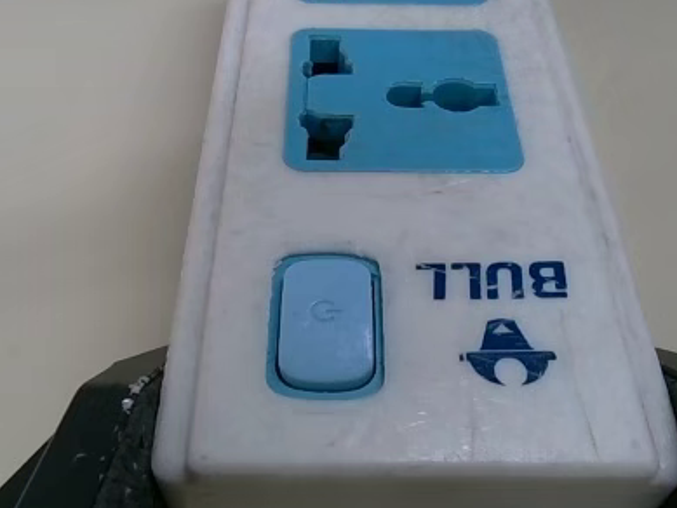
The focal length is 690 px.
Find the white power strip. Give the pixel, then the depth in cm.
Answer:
(413, 225), 8.7 cm

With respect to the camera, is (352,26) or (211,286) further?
(352,26)

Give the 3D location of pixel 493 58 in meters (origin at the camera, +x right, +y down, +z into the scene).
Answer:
(0.024, -0.031, 0.111)

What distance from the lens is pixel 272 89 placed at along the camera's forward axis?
105 millimetres

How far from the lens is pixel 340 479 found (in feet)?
0.221

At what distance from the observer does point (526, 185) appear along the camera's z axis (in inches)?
3.62

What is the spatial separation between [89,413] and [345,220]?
38 millimetres

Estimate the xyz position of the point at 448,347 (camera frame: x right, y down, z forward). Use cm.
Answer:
(1.2, 1.0, 7.6)

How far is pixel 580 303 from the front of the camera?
7.9 centimetres

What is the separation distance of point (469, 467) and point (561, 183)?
4.3 cm

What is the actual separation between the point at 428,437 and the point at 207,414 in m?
0.023

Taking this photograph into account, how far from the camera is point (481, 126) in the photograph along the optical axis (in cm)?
9.9

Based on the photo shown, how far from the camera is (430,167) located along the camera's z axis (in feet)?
0.307

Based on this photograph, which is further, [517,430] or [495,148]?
[495,148]

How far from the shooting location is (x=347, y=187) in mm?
91

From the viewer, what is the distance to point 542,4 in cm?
12.3

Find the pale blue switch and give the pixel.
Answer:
[326, 322]
